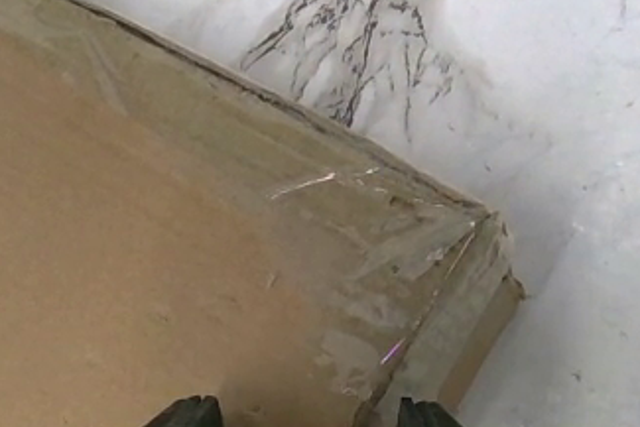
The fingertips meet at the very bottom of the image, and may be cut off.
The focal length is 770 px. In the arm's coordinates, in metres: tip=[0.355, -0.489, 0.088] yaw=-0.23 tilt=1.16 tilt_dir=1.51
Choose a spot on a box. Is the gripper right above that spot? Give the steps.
Box: at (6, 225)
Going straight down, the gripper lands at: (309, 420)
Offset right in the picture: about -0.077 m
Offset up in the picture: about 0.050 m
Picture right, in the arm's axes = (cos(yaw), sin(yaw)) = (cos(-0.23), sin(-0.23)) = (0.974, -0.228)
Picture up, in the arm's axes = (-sin(yaw), cos(yaw)) = (0.228, 0.974)
Move = offset right * picture right + offset up * picture up = -0.077 * (0.974, -0.228) + 0.050 * (0.228, 0.974) = (-0.064, 0.066) m
Goal = tip + move = (0.355, -0.489) + (-0.064, 0.066) = (0.291, -0.423) m
Distance to move = sqrt((-0.064)^2 + 0.066^2) = 0.092 m
Lined up (within 0.02 m)? 0.092 >= 0.02, so no
